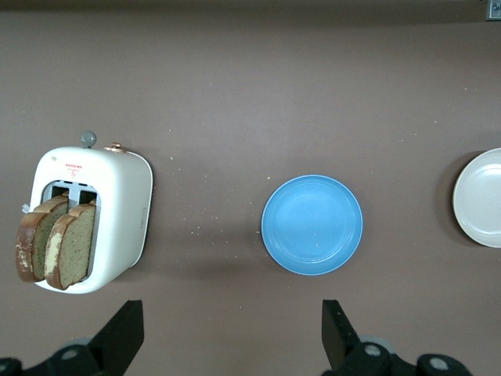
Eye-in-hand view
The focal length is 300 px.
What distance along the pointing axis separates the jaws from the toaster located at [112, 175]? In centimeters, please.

About 28.6 centimeters along the axis.

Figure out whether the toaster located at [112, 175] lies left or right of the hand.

It's left for the toaster located at [112, 175].

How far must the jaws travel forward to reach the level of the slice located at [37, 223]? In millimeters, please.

217 millimeters or so.

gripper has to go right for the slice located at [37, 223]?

No

